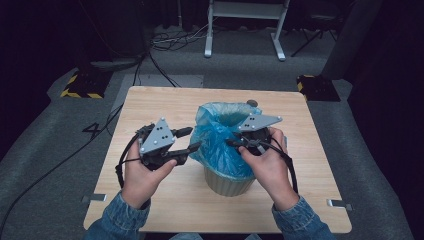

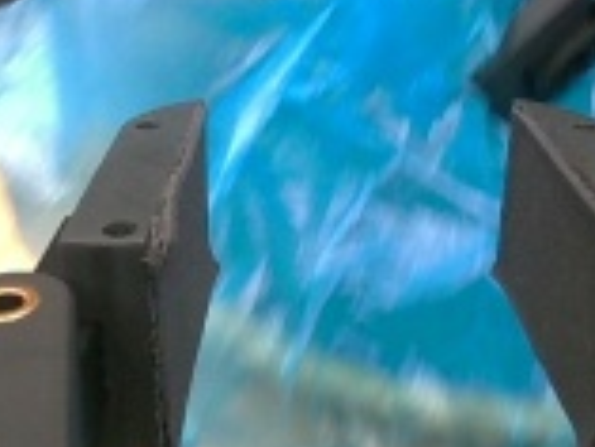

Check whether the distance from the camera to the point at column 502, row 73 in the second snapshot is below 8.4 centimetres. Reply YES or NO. NO
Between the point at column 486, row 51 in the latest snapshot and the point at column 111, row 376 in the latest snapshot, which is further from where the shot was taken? The point at column 486, row 51 in the latest snapshot
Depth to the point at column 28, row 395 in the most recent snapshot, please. Roughly 6.1 centimetres
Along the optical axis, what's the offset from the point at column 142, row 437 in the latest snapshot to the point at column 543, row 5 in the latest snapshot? Roughly 8.9 centimetres
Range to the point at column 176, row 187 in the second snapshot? Roughly 8.9 centimetres
